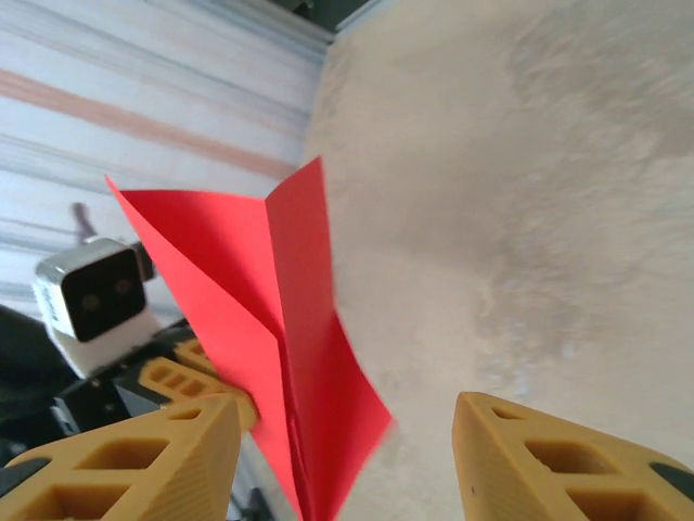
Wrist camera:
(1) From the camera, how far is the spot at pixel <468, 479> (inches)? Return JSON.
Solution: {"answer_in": 3.3}
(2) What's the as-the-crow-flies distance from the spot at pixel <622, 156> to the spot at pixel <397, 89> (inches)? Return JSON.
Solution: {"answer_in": 12.2}
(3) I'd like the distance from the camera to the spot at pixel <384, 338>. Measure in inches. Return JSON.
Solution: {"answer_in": 17.3}
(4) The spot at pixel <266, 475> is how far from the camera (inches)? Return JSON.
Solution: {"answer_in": 24.7}
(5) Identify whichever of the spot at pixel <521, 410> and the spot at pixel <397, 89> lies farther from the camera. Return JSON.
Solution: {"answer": "spot at pixel <397, 89>"}
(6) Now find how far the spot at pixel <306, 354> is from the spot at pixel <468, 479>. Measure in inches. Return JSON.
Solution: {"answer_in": 4.3}
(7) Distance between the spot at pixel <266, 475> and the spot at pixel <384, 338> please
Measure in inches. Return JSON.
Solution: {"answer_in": 13.4}
